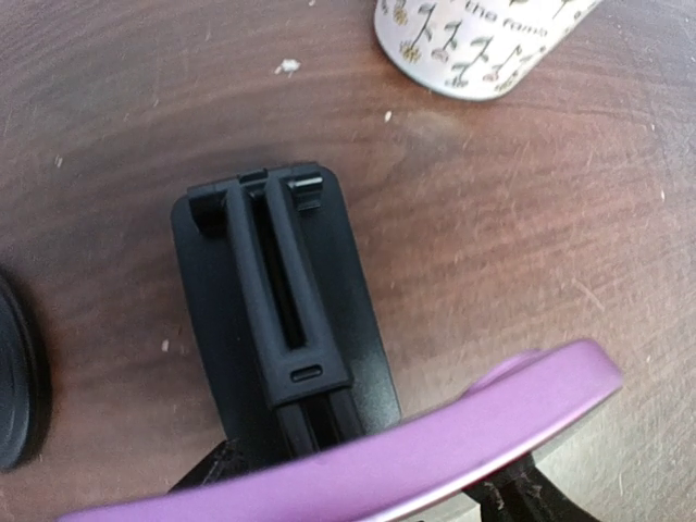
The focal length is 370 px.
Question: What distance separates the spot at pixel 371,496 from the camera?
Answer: Approximately 53 mm.

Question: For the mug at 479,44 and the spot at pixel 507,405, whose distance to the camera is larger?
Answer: The mug at 479,44.

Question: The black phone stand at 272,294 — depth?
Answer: Approximately 104 mm.

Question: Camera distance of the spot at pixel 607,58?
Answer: Approximately 196 mm.

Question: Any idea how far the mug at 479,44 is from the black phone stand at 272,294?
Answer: Approximately 123 mm.

